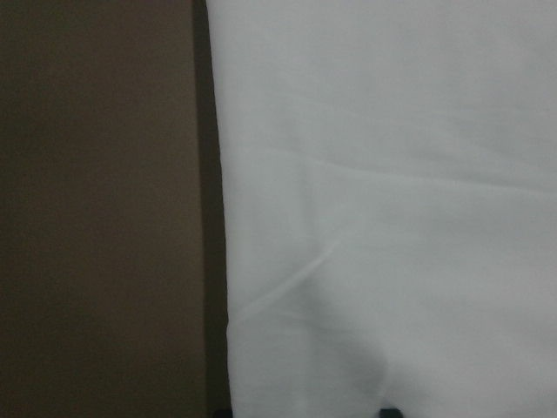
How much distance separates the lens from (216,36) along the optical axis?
0.179m

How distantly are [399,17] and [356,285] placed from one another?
13.2 centimetres

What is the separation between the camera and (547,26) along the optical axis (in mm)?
215

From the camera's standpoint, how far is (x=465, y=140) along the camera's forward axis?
19.3cm

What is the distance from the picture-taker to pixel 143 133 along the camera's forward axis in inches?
6.61

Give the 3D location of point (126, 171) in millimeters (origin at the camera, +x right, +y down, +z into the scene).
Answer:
(-62, -16, 164)

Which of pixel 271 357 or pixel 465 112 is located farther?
pixel 465 112

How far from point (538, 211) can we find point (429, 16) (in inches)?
4.32

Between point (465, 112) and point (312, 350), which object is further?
point (465, 112)

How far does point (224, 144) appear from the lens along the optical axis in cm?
17.3

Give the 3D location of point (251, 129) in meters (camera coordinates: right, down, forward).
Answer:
(-0.012, -0.036, 0.175)

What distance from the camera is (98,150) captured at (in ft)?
0.535

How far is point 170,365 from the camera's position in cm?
15.3

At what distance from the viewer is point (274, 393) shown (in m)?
0.157

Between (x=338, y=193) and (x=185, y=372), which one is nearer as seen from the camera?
(x=185, y=372)

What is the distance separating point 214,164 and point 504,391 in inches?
6.18

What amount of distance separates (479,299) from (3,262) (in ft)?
0.635

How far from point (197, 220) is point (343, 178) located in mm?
66

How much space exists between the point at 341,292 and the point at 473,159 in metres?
0.091

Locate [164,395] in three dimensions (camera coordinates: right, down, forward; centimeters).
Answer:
(-4.3, 6.8, 15.0)

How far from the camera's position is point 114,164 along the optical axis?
0.163m
